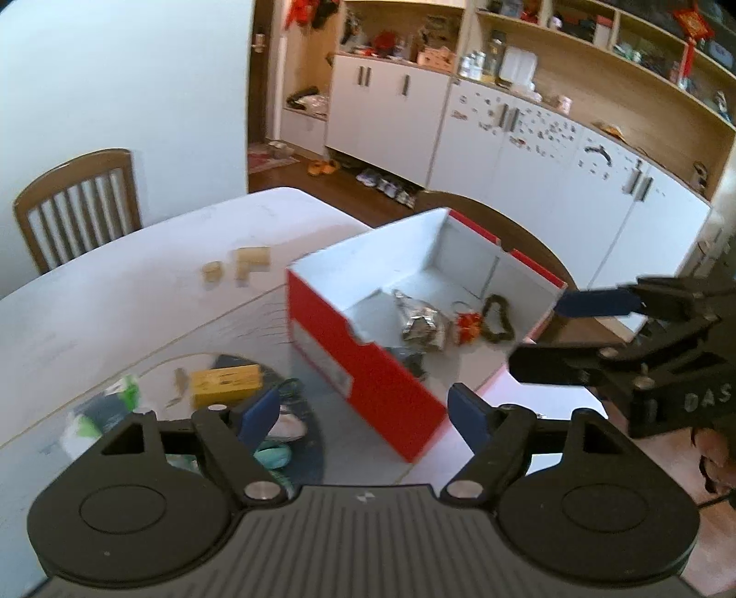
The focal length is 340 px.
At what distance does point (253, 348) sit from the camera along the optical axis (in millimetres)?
394

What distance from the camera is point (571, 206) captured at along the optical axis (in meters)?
1.581

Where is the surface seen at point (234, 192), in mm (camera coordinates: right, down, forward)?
(-573, -509, 1397)

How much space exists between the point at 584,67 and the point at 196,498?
2.320 metres

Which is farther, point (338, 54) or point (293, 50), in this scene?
point (293, 50)

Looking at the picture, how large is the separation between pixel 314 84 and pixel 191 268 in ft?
9.712

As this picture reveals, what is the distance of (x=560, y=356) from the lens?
0.131 m

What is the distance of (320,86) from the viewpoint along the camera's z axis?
262.8 cm

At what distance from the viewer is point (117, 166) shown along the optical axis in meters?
0.836

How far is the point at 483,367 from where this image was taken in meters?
0.417

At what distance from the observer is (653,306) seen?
153 mm

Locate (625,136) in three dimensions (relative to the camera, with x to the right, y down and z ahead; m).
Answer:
(1.505, -0.986, 1.369)

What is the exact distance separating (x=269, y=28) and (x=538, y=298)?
3179mm

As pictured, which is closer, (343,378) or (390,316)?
(343,378)

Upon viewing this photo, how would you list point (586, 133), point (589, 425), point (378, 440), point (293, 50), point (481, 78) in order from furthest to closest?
point (293, 50) → point (481, 78) → point (586, 133) → point (378, 440) → point (589, 425)

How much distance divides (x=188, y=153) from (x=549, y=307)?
130.5 centimetres

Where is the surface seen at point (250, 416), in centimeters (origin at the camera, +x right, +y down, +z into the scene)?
(-3.8, 3.6, 10.7)

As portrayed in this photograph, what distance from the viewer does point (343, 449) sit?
32.0 centimetres

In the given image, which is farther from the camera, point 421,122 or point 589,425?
point 421,122

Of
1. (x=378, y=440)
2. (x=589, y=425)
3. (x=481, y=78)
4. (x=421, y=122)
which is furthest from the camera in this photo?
(x=421, y=122)

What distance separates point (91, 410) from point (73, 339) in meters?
0.186

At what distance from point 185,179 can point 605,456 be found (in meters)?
1.449

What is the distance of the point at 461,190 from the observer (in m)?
2.019
